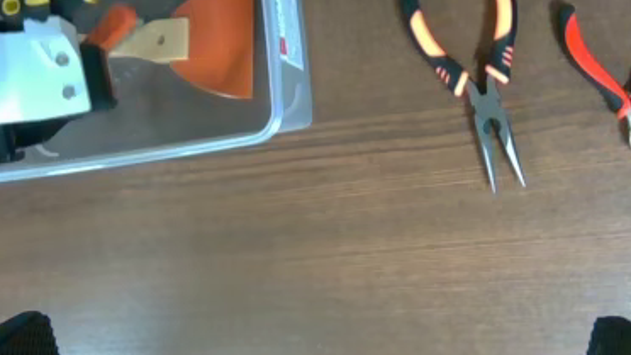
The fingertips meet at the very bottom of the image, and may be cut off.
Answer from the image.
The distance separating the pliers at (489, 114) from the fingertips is 0.31 meters.
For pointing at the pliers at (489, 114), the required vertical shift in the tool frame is down.
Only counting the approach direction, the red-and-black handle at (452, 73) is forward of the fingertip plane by 0.30 meters.
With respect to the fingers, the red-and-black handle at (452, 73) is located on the right.
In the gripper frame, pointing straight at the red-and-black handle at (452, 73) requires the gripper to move down.
